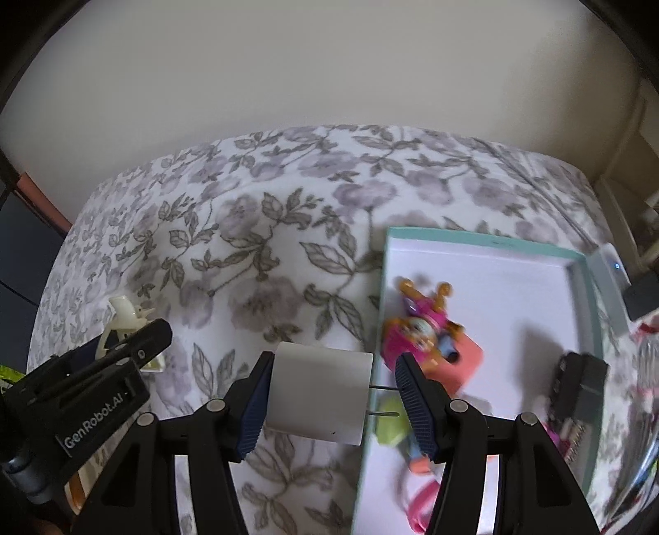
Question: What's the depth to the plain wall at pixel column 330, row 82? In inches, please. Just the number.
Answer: 11.3

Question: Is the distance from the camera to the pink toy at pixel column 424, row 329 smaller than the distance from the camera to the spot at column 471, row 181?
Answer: Yes.

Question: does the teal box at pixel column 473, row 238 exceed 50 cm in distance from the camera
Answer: No.

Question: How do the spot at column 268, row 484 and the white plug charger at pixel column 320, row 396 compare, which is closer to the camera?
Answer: white plug charger at pixel column 320, row 396

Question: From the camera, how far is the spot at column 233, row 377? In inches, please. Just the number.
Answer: 8.2

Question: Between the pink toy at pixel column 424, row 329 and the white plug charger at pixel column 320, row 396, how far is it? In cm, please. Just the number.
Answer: 9.2

